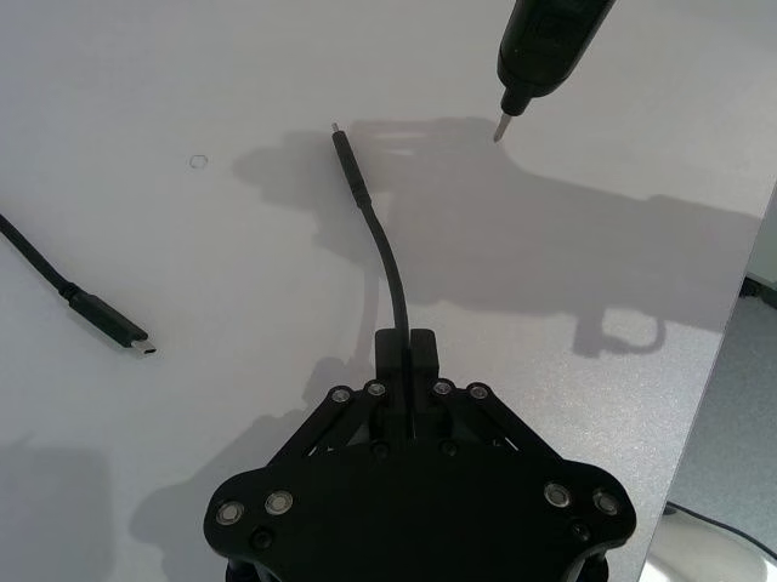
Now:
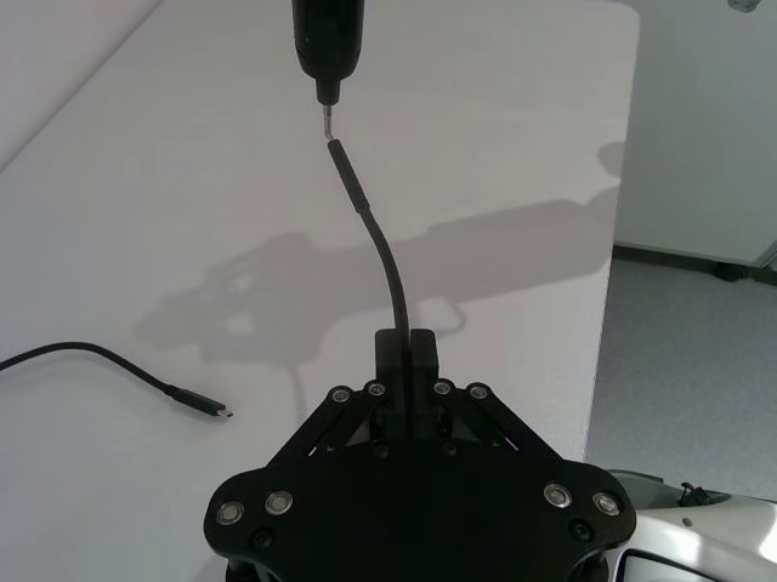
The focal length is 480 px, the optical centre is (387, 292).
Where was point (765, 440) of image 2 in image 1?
[712, 457]
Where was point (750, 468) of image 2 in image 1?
[690, 479]
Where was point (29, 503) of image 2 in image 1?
out of view
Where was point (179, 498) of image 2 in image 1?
[41, 460]
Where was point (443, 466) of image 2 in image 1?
on the gripper
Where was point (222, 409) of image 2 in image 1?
[141, 339]
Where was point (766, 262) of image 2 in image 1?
out of view
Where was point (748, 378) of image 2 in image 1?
[717, 395]
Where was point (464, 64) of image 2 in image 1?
out of view
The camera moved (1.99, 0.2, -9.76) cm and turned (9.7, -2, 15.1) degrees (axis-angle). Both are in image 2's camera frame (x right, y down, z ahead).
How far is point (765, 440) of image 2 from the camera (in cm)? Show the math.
Same point in image 1: (712, 457)
Lens distortion: small
Without the rotation = (712, 457) rotated by (-9.7, 2, -15.1) degrees = (804, 455)
Disparity in x = 804 - 765 = 39 px
Pixels from centre = 804 - 387 = 417 px
Depth = (focal length * move right - pixels from centre * move ahead) / disparity = (480 * 1.99 - 417 * (-9.76)) / 39 = (955.2 - (-4069.92)) / 39 = 5025.12 / 39 = 128.8 cm
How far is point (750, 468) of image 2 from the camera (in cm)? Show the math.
Same point in image 1: (690, 479)
Lens distortion: small
Without the rotation = (690, 479) rotated by (-9.7, 2, -15.1) degrees = (790, 485)
Disparity in x = 790 - 750 = 40 px
Pixels from centre = 790 - 387 = 403 px
Depth = (focal length * move right - pixels from centre * move ahead) / disparity = (480 * 1.99 - 403 * (-9.76)) / 40 = (955.2 - (-3933.28)) / 40 = 4888.48 / 40 = 122.2 cm
